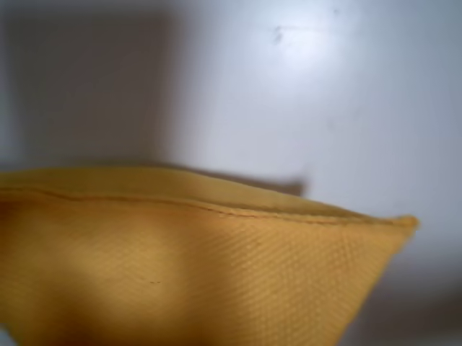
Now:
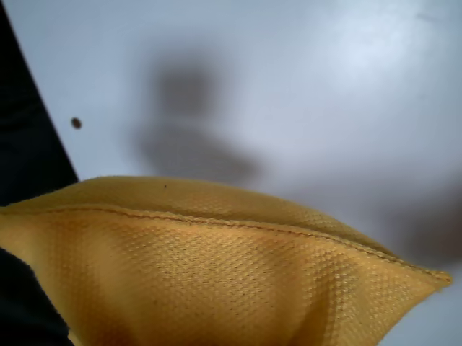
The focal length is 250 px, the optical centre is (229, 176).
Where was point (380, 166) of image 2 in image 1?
[402, 202]
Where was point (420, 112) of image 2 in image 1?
[451, 123]
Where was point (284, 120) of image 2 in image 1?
[269, 162]
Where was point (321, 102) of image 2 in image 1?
[327, 126]
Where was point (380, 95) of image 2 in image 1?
[408, 105]
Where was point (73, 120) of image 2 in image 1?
out of view
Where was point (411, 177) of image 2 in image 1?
[433, 207]
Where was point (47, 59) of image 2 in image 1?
out of view
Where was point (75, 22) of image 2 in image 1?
out of view
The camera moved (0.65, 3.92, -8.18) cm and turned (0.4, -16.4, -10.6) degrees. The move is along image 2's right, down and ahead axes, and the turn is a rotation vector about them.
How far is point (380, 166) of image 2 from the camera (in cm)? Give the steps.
In image 1: (402, 202)
Lens distortion: small
Without the rotation = (402, 202) rotated by (-0.4, 16.4, 10.6) degrees = (527, 261)
Disparity in x = 527 - 380 = 147 px
Pixels from centre = 527 - 229 = 298 px
Depth = (focal length · move right - pixels from centre · move ahead) / disparity = (250 · 0.65 - 298 · (-8.18)) / 147 = (162.5 - (-2437.64)) / 147 = 2600.14 / 147 = 17.7 cm
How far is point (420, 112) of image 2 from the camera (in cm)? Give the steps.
In image 1: (451, 123)
Lens distortion: small
Without the rotation = (451, 123) rotated by (-0.4, 16.4, 10.6) degrees = (639, 171)
Disparity in x = 639 - 420 = 219 px
Pixels from centre = 639 - 229 = 410 px
Depth = (focal length · move right - pixels from centre · move ahead) / disparity = (250 · 0.65 - 410 · (-8.18)) / 219 = (162.5 - (-3353.8)) / 219 = 3516.3 / 219 = 16.1 cm
